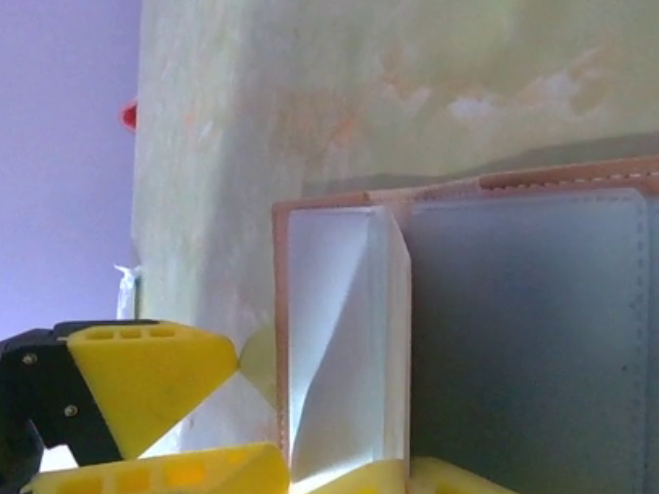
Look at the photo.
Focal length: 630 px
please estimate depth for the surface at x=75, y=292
It's about 26.6 in away.

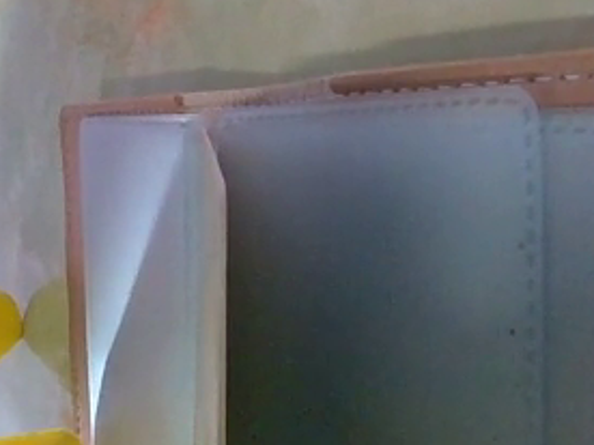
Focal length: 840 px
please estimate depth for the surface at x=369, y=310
It's about 4.1 in away.

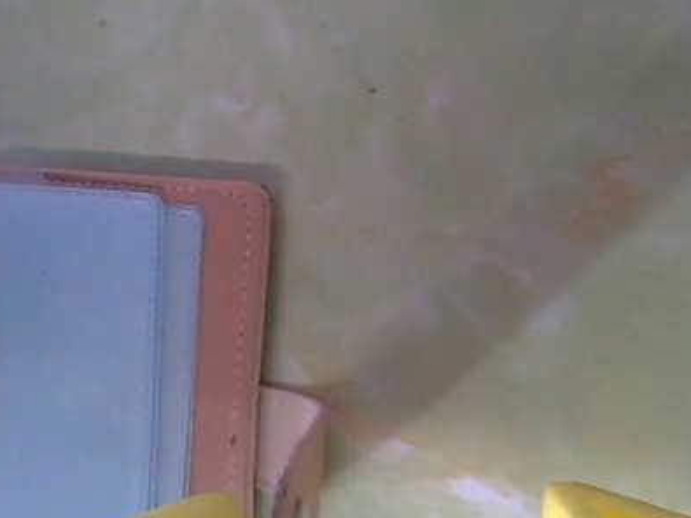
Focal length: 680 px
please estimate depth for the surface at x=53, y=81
It's about 6.5 in away.

